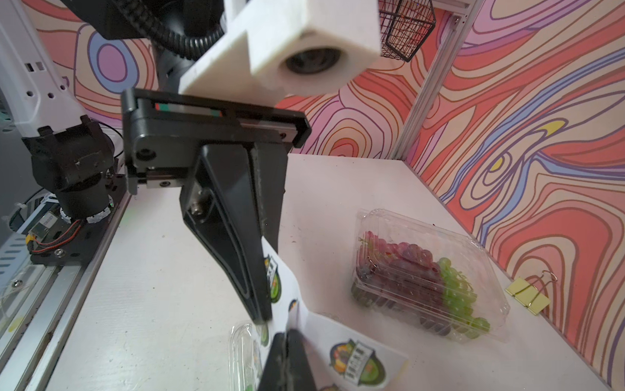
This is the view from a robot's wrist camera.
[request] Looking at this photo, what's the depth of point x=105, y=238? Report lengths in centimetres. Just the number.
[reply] 35.7
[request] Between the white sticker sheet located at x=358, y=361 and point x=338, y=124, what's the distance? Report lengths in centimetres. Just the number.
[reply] 71.9
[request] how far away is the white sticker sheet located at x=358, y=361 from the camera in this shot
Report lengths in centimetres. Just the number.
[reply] 9.2
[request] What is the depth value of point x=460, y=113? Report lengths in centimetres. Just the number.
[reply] 69.0
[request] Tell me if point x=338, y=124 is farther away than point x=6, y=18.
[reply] Yes.
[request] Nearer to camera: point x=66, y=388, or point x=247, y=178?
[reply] point x=247, y=178
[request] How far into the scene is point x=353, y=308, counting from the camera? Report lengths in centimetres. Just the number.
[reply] 38.3
